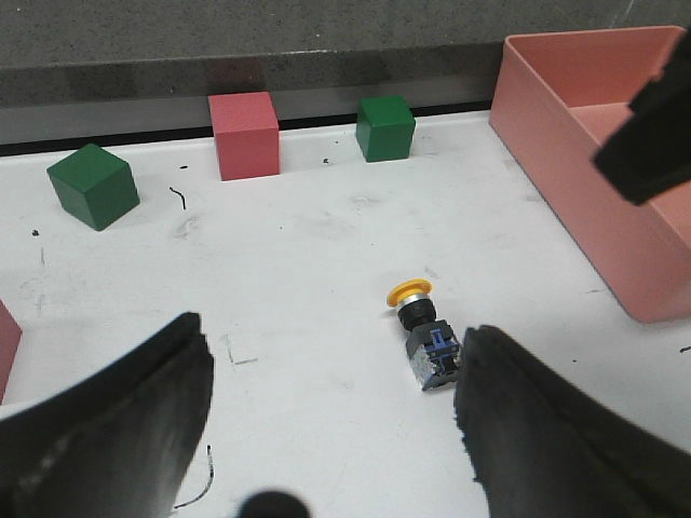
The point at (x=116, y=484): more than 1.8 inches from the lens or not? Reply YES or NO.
YES
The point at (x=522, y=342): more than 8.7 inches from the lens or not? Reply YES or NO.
YES
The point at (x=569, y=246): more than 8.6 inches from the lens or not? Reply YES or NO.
YES
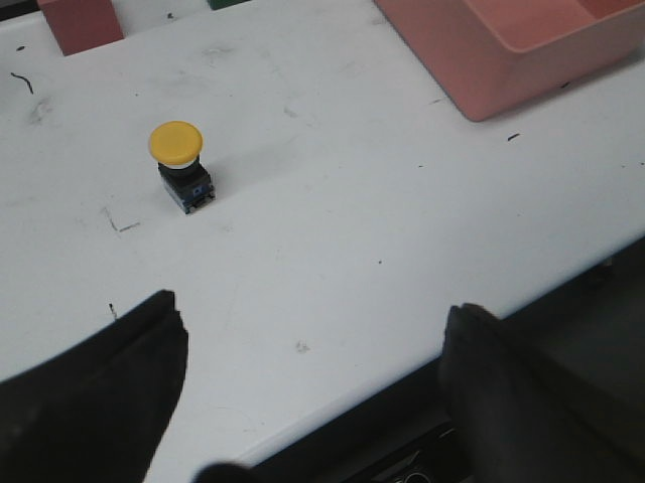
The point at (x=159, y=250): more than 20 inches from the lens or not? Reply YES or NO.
NO
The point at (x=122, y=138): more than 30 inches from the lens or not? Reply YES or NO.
NO
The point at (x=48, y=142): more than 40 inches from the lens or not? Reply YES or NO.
NO
